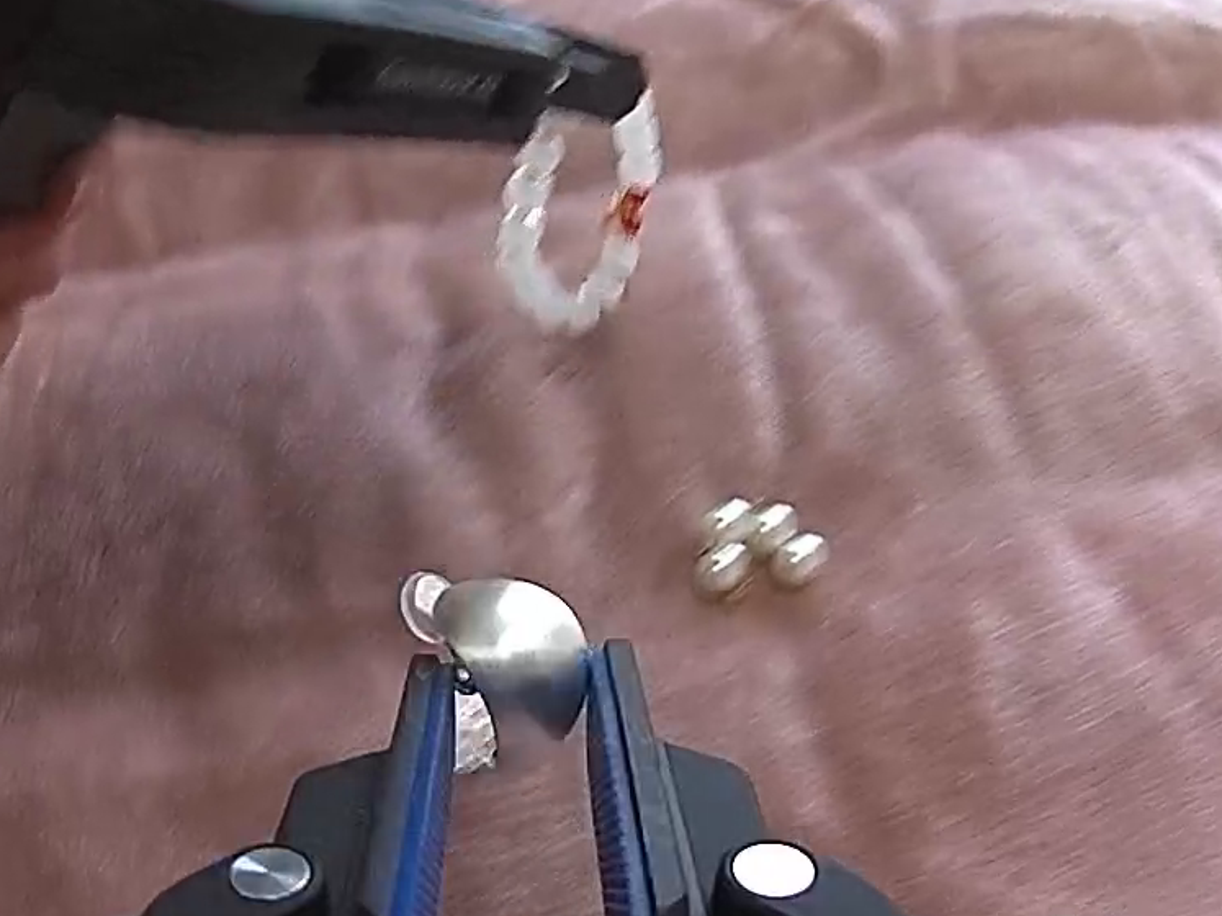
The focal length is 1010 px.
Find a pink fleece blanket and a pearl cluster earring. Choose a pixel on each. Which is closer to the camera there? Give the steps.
Pink fleece blanket: pixel (1119, 269), depth ≈ 31.8 cm
Pearl cluster earring: pixel (748, 542), depth ≈ 25.8 cm
Depths: 25.8 < 31.8
Closer to the camera: pearl cluster earring
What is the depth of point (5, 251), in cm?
14.9
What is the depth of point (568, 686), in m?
0.115
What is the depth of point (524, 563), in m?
0.259
